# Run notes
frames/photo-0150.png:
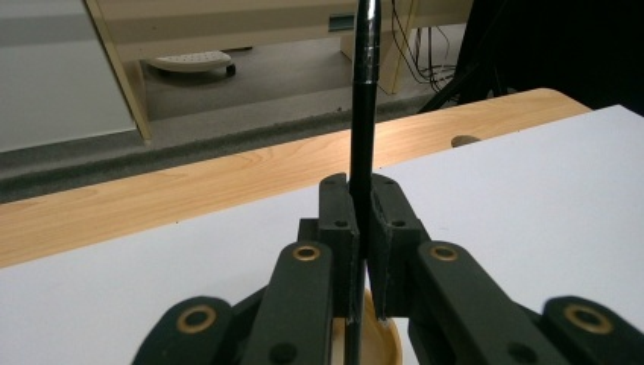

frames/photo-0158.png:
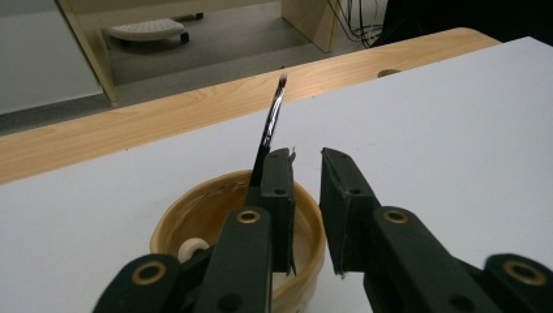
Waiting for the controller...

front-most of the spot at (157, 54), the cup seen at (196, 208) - the cup seen at (196, 208)
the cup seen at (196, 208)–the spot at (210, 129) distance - 152 millimetres
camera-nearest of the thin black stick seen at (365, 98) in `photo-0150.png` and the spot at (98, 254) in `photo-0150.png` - the thin black stick seen at (365, 98) in `photo-0150.png`
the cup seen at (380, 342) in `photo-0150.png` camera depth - 143 millimetres
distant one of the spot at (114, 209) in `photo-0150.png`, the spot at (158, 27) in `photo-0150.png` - the spot at (158, 27) in `photo-0150.png`
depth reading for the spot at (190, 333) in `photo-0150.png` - 53 millimetres
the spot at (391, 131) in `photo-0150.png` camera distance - 424 millimetres
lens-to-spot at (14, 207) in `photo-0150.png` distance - 303 millimetres
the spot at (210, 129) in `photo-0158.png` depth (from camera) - 280 millimetres
